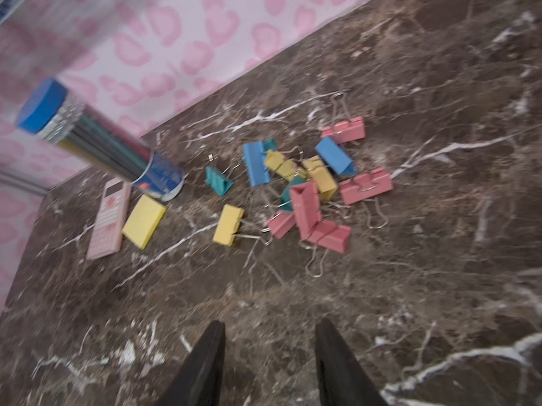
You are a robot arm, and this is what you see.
Do you know how wide the pink clip near (371, 183) is? Round it.
=> About 0.03 metres.
Estimate depth: the blue clip near (328, 150). Round it.
=> That's 0.28 metres.
Can you see whether the pink calculator or the pink clip near (371, 183) is farther from the camera?
=> The pink calculator is further away.
What depth would a depth sensor at the camera report for the blue lid near (41, 106)? Round it.
=> About 0.24 metres from the camera.
